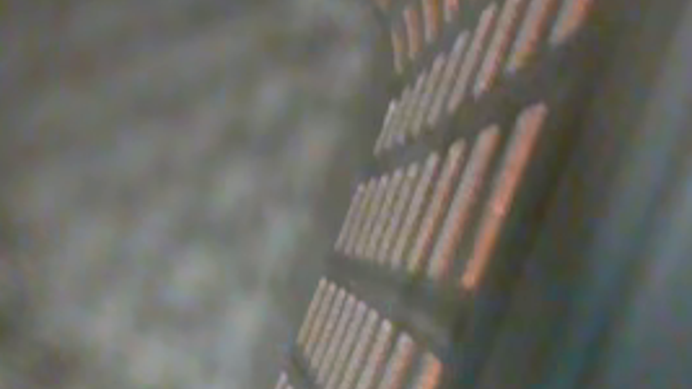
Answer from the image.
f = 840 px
Between the spot at pixel (84, 239) and the spot at pixel (685, 245), the one closer to the camera is the spot at pixel (685, 245).
The range from the camera to the spot at pixel (136, 45) is 28.5 cm.
The camera sees the spot at pixel (690, 164) at a depth of 7.3 cm.
The range from the camera to the spot at pixel (136, 348) is 28.0 cm.
The spot at pixel (84, 239) lies at a distance from the spot at pixel (136, 348) of about 4.1 cm.
The straight-line distance between the spot at pixel (180, 294) and the spot at pixel (136, 45) is 8.7 cm.
The camera sees the spot at pixel (180, 294) at a depth of 28.2 cm.
The camera's distance to the spot at pixel (216, 317) comes out to 28.3 cm.
